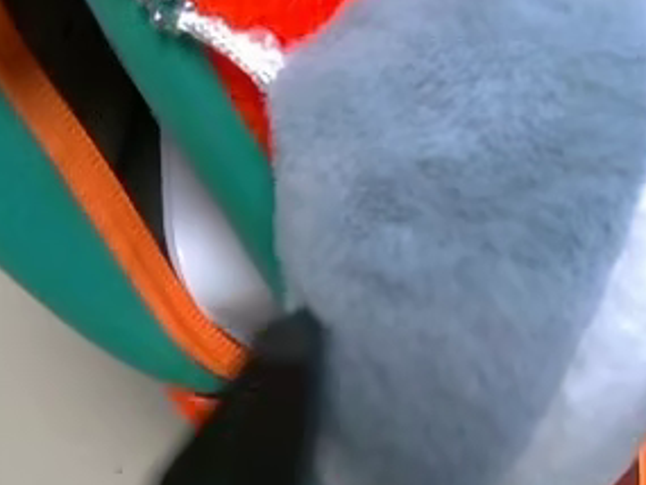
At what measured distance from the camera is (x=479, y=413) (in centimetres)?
10.3

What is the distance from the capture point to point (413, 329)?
106 millimetres

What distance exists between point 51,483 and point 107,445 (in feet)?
0.09

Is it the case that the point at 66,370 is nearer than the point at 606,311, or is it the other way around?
the point at 606,311

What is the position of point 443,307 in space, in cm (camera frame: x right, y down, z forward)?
(1.4, 0.8, 10.5)

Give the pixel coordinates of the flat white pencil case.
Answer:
(205, 234)

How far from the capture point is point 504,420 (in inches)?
4.00

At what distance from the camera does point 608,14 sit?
0.11m

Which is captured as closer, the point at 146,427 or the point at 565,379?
the point at 565,379

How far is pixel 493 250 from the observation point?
10.3 centimetres

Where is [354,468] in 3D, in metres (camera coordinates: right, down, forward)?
(0.004, 0.029, 0.113)

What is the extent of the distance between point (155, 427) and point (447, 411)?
0.28m

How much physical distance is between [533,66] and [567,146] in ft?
0.04

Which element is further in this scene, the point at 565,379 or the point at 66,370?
the point at 66,370

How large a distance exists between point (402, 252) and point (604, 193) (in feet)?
0.08

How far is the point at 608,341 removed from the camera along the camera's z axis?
0.325 ft

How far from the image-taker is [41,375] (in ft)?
1.28

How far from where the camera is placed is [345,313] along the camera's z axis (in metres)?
0.11
